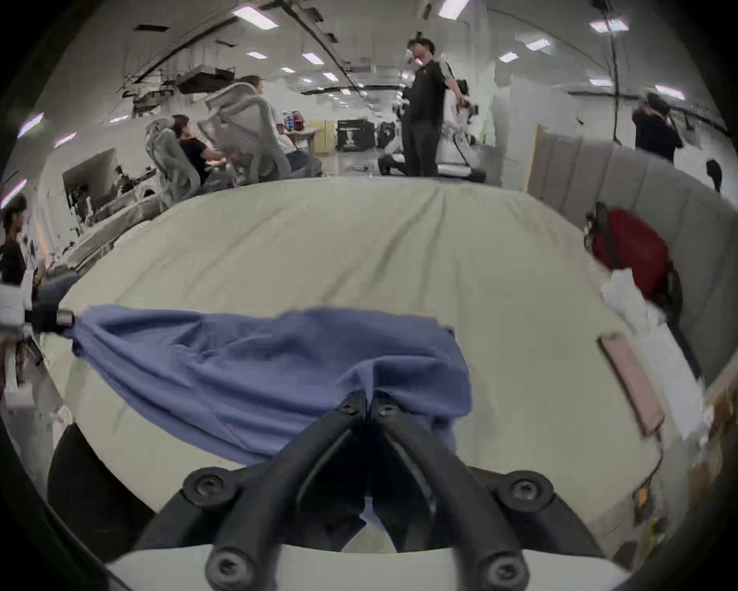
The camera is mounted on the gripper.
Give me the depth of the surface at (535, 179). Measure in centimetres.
75.2 centimetres

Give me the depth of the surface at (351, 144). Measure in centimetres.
644.9 centimetres

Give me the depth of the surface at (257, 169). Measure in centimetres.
103.2 centimetres

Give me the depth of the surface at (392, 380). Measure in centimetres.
13.9 centimetres

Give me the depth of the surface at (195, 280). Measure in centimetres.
30.2 centimetres

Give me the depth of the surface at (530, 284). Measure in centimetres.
29.3 centimetres

